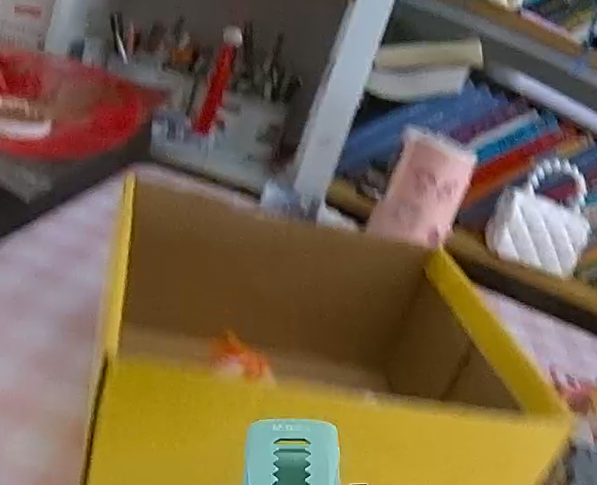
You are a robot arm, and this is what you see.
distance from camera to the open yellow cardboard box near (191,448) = 274 mm
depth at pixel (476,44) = 810 mm
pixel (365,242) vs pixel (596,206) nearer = Pixel (365,242)
